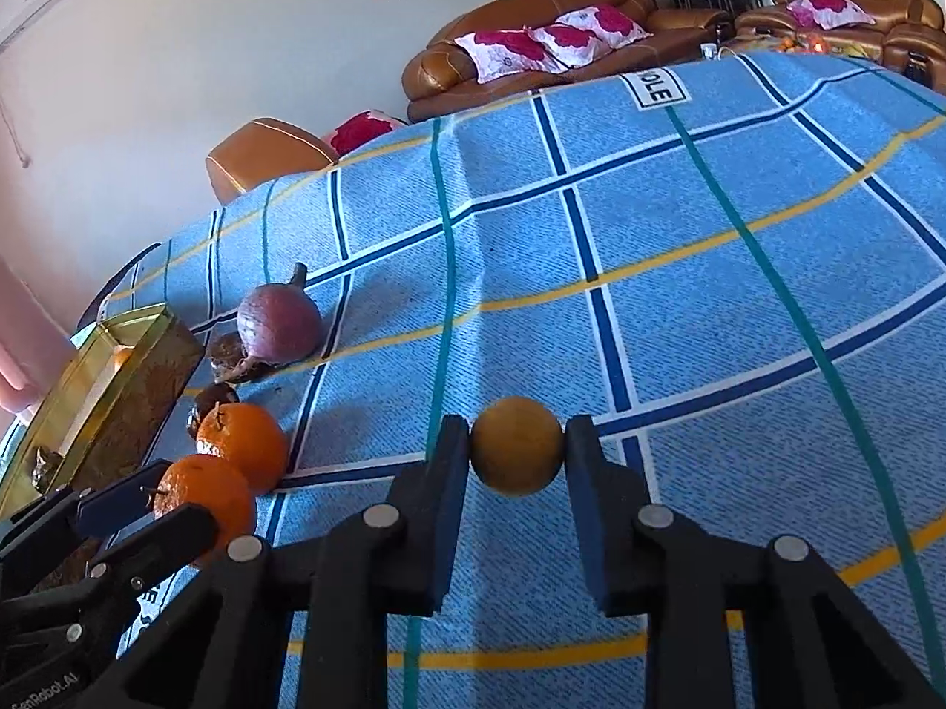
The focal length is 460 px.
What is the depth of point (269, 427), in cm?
18.2
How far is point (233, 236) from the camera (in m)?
0.336
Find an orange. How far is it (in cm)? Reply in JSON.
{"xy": [245, 435], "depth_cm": 17.0}
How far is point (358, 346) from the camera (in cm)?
24.1
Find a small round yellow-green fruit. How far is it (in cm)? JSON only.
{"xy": [517, 442], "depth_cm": 11.1}
